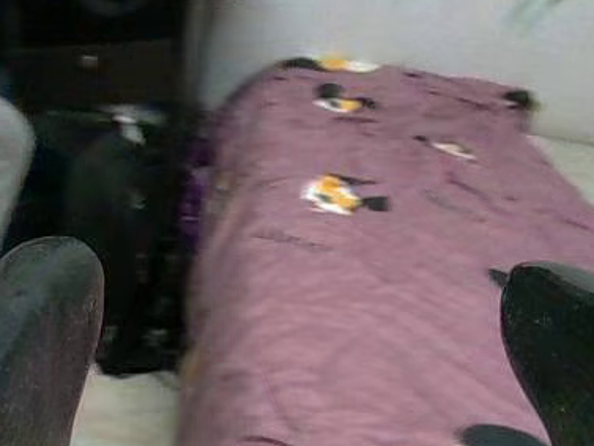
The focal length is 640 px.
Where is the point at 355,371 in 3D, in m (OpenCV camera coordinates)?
(0.055, 0.141, 0.609)

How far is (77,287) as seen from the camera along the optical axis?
3.43 inches

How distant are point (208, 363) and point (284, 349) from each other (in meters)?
0.085

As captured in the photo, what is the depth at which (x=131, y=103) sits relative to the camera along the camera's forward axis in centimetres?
107.1

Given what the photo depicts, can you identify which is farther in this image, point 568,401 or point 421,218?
point 421,218

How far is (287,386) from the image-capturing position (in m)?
0.577

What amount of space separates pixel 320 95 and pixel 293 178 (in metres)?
0.358

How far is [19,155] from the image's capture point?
2.808 ft

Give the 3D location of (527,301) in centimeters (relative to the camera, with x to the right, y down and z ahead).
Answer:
(3.5, 1.2, 9.8)

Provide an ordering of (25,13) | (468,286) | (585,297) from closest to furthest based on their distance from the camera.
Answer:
(585,297)
(468,286)
(25,13)

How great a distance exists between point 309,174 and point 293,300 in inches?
12.75

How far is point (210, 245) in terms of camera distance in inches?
34.78

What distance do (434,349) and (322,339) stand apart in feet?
0.388

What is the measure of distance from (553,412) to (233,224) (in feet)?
2.566

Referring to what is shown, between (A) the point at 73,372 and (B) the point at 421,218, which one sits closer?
(A) the point at 73,372

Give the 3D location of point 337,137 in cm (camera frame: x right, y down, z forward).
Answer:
(6.9, -14.6, 111.5)

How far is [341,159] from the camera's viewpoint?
41.05 inches

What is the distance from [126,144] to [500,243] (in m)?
0.608

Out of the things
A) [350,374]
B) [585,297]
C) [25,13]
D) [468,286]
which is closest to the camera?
[585,297]

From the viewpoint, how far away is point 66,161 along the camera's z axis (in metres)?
0.986

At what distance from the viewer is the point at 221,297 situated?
0.732 metres

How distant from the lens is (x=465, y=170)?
3.636 ft

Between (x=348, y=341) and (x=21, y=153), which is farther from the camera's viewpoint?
(x=21, y=153)
